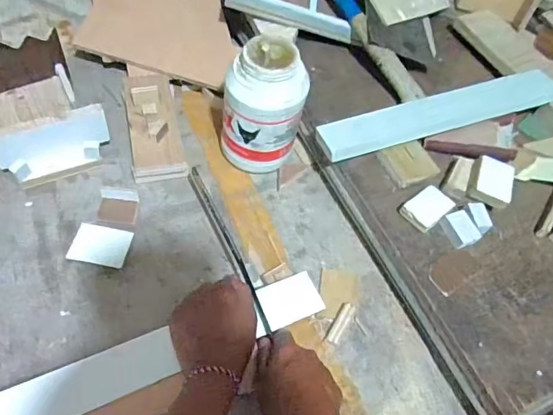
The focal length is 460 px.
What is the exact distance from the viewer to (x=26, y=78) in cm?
56.3

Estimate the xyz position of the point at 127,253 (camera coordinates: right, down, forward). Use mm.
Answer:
(-169, 52, 505)

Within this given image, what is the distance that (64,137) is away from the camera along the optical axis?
0.534 metres

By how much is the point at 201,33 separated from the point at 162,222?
317 mm

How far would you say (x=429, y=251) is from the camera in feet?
1.697

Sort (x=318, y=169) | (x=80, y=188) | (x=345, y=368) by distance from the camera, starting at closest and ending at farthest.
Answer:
(x=345, y=368)
(x=80, y=188)
(x=318, y=169)

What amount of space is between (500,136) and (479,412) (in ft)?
1.099

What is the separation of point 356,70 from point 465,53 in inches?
7.20

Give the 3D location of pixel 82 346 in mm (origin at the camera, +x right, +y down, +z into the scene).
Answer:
(-202, 145, 462)

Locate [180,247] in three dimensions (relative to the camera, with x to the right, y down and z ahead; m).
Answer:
(-0.115, 0.048, 0.536)

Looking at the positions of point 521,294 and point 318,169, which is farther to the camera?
point 318,169

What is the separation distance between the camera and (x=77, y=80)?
2.157 feet

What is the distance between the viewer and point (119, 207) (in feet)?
1.740

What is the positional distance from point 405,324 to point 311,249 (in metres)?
0.134

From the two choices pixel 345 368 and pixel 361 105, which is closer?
pixel 345 368

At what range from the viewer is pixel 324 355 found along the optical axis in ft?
1.625

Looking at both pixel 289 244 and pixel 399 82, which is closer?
pixel 289 244

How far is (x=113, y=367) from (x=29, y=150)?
280 mm

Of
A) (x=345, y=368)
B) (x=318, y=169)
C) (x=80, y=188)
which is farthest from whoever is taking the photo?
(x=318, y=169)

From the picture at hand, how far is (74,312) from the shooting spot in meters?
0.477

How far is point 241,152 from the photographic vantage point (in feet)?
1.883

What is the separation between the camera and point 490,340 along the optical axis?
0.470 meters

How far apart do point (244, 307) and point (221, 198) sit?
0.178 m
